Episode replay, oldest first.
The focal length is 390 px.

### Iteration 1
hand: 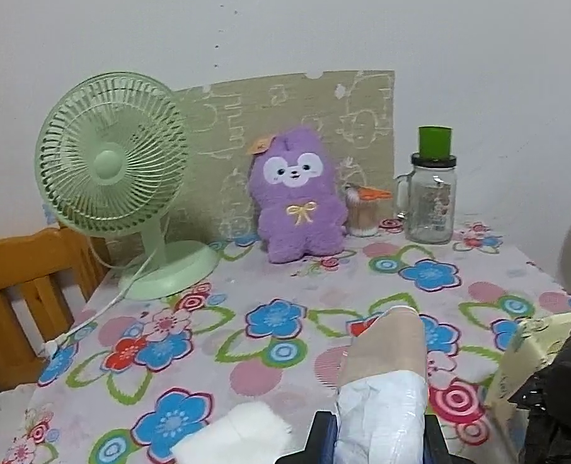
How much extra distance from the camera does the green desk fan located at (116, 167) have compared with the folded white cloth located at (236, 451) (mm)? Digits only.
190

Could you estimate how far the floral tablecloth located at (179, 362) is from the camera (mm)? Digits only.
407


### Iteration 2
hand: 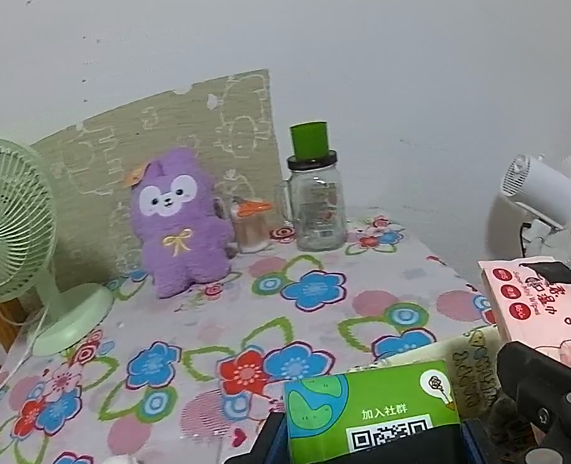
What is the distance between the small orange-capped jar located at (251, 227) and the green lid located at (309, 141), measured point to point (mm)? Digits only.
166

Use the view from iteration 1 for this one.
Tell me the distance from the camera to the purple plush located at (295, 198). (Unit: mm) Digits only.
590

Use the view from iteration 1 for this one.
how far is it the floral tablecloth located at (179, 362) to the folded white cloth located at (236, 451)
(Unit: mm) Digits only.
172


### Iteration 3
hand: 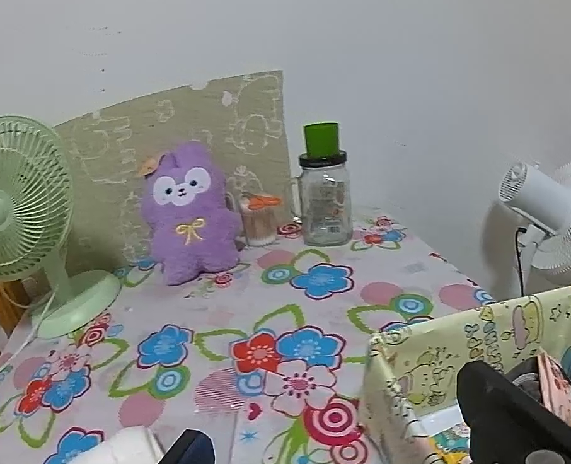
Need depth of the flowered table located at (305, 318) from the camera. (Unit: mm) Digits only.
440


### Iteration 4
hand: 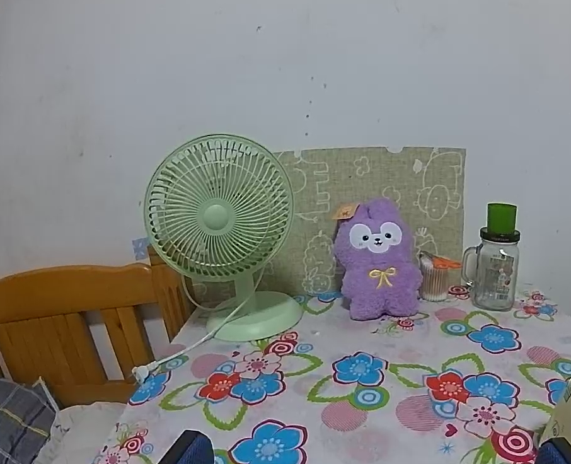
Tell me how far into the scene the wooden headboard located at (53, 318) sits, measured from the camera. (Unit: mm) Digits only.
829

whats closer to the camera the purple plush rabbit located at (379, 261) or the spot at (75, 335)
purple plush rabbit located at (379, 261)

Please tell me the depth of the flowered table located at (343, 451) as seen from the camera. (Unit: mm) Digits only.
345

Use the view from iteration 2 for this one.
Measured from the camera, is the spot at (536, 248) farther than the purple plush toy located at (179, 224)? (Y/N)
Y

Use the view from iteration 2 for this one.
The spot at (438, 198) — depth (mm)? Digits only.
762

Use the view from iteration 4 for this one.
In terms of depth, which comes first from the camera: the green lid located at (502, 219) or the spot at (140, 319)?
green lid located at (502, 219)

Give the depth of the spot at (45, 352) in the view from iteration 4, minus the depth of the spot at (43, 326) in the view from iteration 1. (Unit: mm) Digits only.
118

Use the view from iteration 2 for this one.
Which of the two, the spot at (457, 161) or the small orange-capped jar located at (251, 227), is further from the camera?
spot at (457, 161)

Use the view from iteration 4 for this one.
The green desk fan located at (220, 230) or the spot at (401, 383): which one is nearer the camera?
spot at (401, 383)

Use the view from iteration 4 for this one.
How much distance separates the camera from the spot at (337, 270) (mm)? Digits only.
778

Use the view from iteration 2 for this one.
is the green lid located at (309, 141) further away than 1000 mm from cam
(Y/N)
N

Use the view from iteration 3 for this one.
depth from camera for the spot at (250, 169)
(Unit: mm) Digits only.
696

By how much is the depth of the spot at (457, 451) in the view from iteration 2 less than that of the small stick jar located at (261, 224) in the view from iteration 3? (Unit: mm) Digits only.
561

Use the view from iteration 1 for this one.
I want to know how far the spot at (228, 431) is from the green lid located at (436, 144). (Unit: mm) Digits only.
490

